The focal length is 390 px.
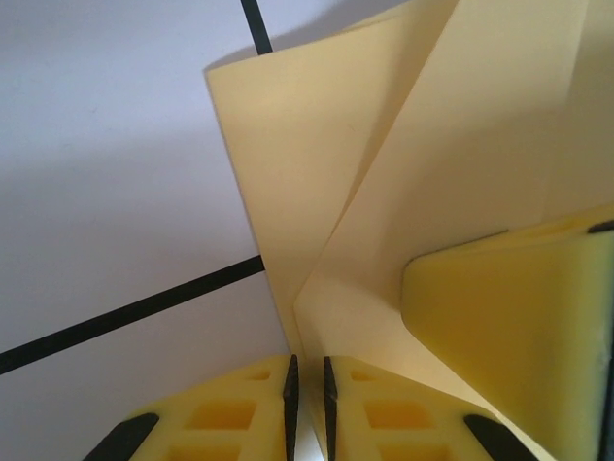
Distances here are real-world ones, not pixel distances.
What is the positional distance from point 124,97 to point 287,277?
55mm

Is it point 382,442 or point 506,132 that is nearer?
point 382,442

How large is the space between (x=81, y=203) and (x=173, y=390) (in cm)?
4.6

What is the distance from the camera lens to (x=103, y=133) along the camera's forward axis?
0.082 meters

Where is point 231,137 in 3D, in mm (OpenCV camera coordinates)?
(-18, -22, 91)

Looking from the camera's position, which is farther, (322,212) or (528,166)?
(528,166)

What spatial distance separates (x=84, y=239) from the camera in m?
0.080

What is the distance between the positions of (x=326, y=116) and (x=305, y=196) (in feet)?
0.070

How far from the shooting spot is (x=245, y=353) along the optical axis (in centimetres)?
9.2

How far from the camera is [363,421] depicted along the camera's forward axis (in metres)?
0.062

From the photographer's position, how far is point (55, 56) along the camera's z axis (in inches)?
3.10

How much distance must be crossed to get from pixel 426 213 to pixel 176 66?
0.074m

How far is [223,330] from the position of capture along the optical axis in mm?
91

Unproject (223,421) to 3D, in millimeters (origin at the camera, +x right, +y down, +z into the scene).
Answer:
(-16, 36, 73)

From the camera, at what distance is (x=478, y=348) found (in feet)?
0.228

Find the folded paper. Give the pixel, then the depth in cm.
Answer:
(318,172), 9.7 cm

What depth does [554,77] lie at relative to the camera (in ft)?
0.403
